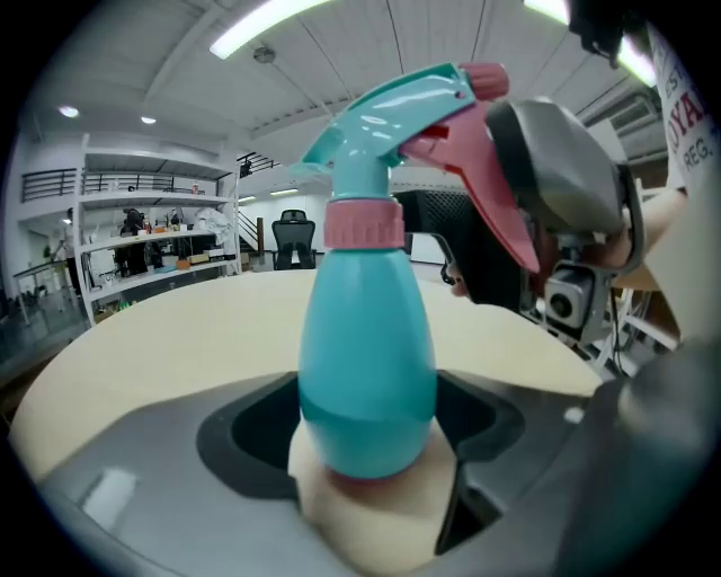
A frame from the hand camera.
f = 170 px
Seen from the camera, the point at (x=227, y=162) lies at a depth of 188 centimeters.
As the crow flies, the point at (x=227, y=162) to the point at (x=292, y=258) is 206 centimeters.
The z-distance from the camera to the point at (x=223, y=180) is 191 centimeters.
